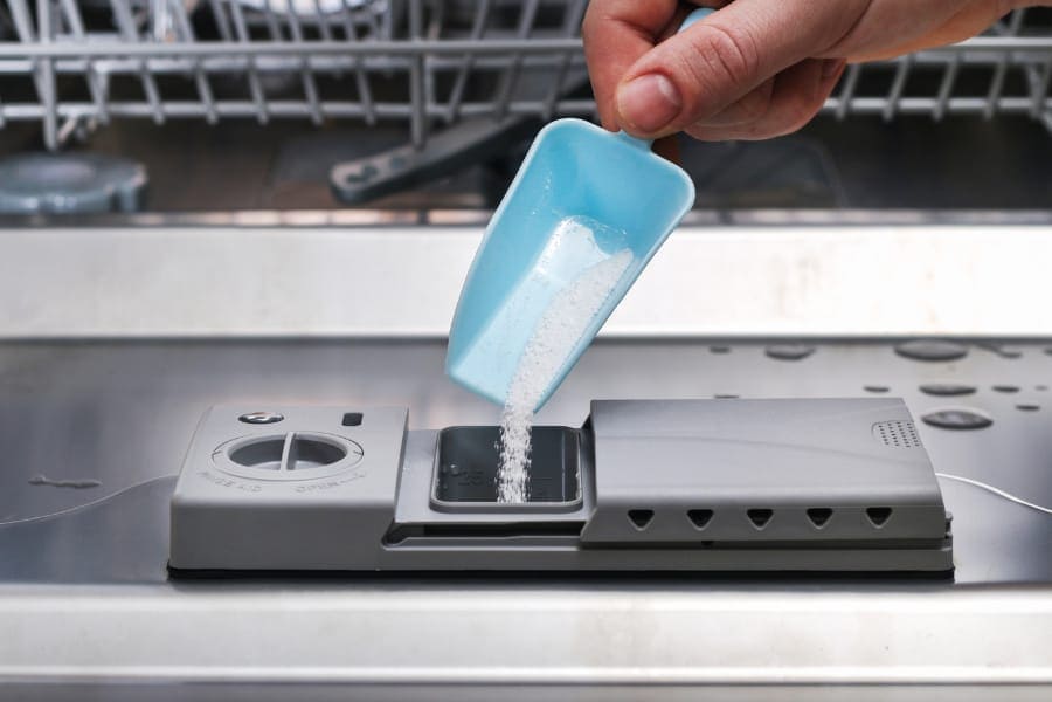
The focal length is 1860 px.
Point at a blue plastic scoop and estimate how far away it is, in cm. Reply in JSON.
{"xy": [561, 243], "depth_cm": 56.5}
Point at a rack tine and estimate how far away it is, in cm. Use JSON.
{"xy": [1002, 67], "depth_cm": 70.4}
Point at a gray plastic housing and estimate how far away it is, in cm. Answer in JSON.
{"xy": [579, 491], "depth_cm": 51.5}
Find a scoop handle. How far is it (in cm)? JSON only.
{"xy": [682, 28], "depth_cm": 55.4}
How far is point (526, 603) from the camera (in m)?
0.505
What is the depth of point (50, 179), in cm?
73.2
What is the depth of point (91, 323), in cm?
65.6
